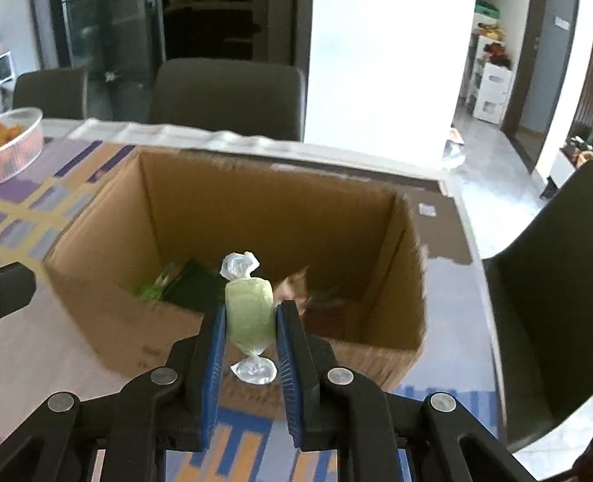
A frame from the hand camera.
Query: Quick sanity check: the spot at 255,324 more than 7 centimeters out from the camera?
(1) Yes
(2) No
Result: 1
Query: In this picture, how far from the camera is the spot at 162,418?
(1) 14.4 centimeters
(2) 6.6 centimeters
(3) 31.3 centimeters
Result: 2
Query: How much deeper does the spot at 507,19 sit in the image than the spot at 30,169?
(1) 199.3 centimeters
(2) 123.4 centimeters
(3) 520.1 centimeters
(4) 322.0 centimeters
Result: 1
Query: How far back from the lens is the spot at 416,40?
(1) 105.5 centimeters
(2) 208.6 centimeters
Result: 1
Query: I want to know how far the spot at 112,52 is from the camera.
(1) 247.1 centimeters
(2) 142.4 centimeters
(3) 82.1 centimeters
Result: 2
